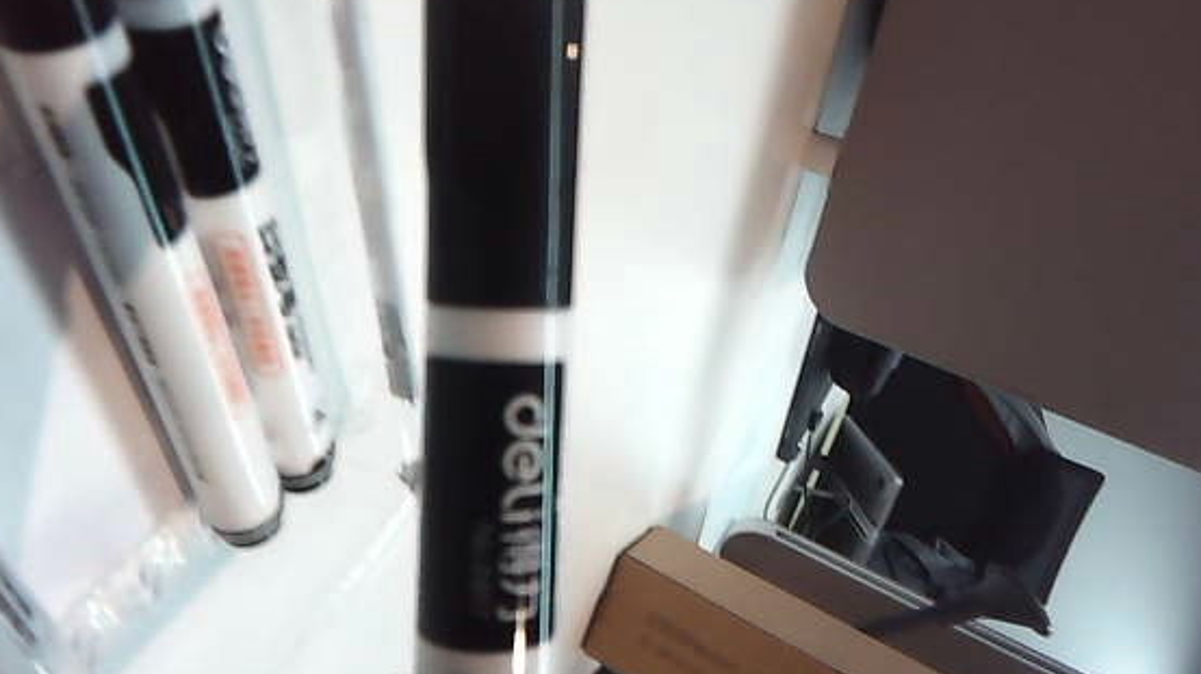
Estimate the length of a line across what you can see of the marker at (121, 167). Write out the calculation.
Actual size: about 1.4 cm
Endpoints: (62, 190), (165, 152)
Size in pixels = sqrt((165 - 62)^2 + (190 - 152)^2) = 110 px
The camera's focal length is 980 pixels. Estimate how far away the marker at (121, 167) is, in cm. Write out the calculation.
Distance from the camera = focal length * actual size / size in pixels = 980 * 1.4 / 110 = 12.5 cm
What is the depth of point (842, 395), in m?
1.275
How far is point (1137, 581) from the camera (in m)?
2.951
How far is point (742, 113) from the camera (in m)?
0.441
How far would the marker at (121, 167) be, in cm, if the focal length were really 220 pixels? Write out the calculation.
Distance from the camera = focal length * actual size / size in pixels = 220 * 1.4 / 110 = 2.8 cm
